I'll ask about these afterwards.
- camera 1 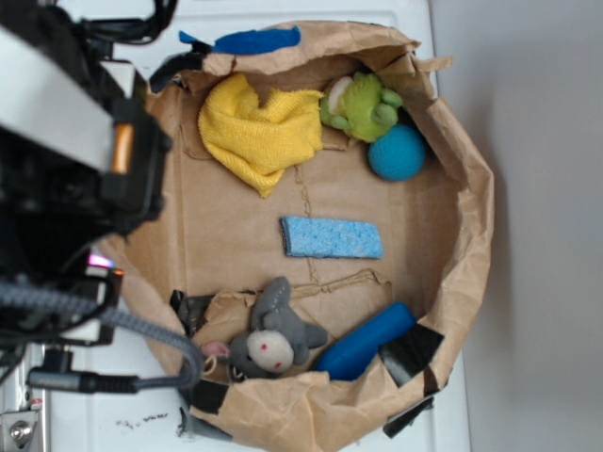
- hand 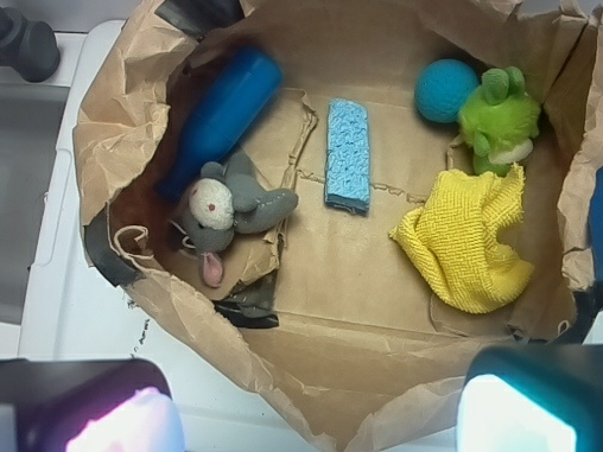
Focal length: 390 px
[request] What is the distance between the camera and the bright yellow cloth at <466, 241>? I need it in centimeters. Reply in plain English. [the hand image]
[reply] Its depth is about 21.2 cm.
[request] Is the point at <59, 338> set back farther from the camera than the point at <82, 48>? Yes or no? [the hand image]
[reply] no
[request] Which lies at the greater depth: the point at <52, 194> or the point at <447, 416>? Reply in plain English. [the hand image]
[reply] My answer is the point at <52, 194>.
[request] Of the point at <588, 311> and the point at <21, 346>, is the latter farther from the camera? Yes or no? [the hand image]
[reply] yes
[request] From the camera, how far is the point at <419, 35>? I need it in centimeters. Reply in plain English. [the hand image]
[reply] It's roughly 24.5 cm from the lens.
